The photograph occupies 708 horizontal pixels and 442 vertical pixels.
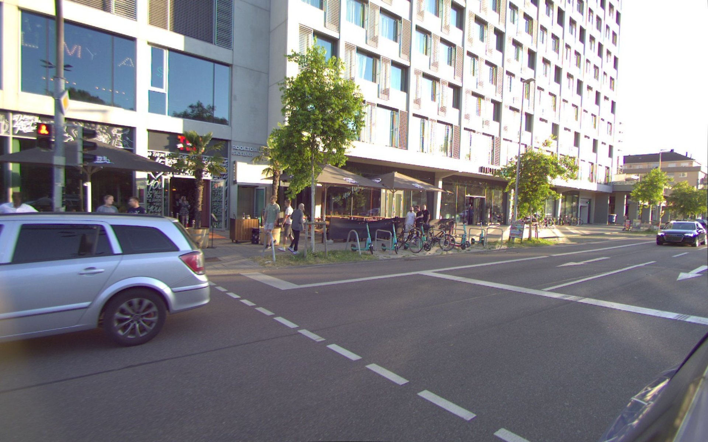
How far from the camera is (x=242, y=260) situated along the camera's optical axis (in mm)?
10914

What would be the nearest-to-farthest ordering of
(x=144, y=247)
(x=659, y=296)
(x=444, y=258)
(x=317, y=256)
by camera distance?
(x=144, y=247) < (x=659, y=296) < (x=317, y=256) < (x=444, y=258)

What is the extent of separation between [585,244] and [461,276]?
49.3ft

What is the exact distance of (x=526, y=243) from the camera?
1910 centimetres

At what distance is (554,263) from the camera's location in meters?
11.9

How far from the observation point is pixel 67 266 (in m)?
3.83

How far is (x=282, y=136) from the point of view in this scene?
41.0ft

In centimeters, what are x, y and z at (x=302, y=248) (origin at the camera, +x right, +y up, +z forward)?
(-157, -102, 1228)

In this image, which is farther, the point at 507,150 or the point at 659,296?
the point at 507,150

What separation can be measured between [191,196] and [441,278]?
2129 centimetres

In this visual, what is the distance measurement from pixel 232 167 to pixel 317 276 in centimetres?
1175

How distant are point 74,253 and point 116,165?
338 inches

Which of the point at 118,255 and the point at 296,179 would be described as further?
the point at 296,179

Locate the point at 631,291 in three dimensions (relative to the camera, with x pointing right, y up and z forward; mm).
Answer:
(5698, -1463, 7389)

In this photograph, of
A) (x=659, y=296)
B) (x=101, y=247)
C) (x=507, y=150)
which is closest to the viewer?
(x=101, y=247)

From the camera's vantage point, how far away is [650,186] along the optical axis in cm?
3742

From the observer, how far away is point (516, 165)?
2080 centimetres

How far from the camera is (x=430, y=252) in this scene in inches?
565

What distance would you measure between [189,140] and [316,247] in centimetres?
579

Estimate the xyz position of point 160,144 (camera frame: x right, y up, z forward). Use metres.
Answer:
(-8.67, 3.17, 16.79)

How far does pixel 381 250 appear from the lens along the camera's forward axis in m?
14.2

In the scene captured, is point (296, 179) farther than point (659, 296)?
Yes

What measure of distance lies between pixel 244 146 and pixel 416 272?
1279 centimetres
